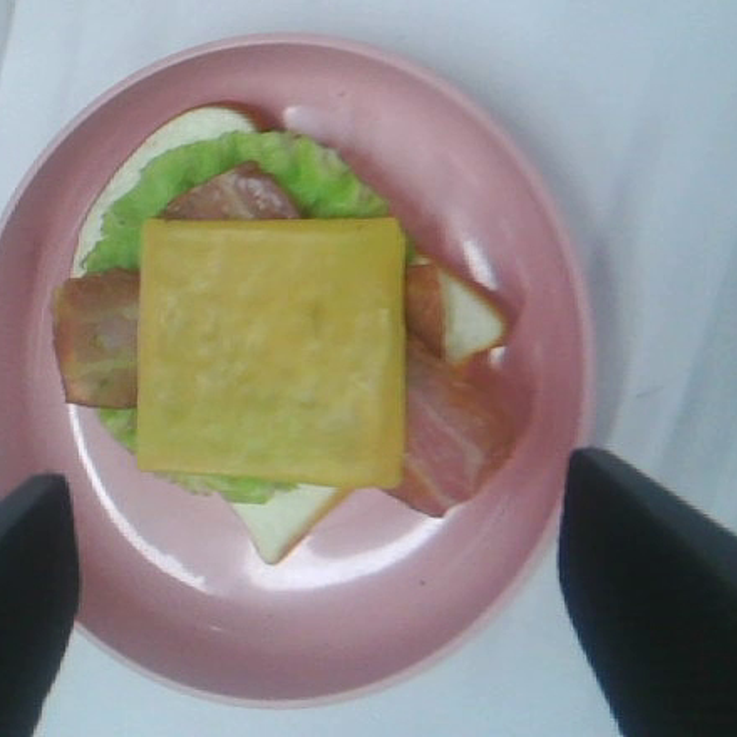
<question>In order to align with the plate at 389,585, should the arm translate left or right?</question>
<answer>Right</answer>
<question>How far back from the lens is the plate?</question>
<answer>Around 275mm</answer>
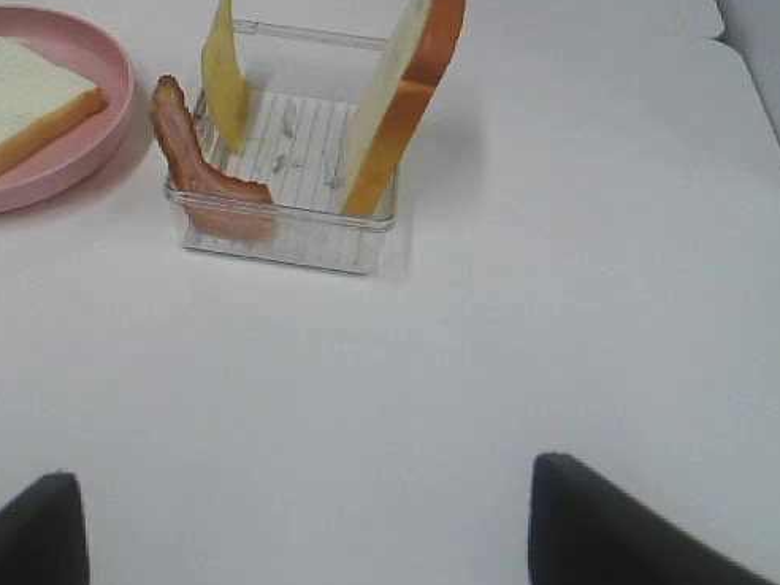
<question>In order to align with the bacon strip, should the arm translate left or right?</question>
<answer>Left</answer>
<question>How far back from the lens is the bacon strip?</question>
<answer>Around 453mm</answer>
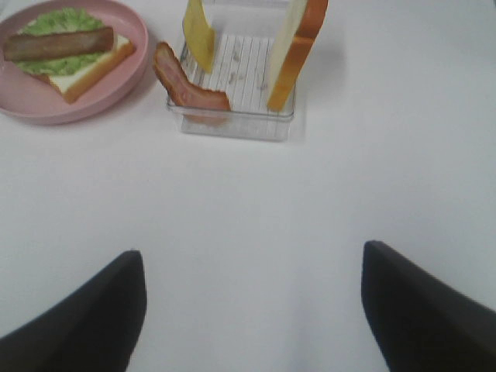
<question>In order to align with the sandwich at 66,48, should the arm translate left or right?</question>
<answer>Left</answer>
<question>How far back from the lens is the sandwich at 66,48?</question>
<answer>Around 463mm</answer>
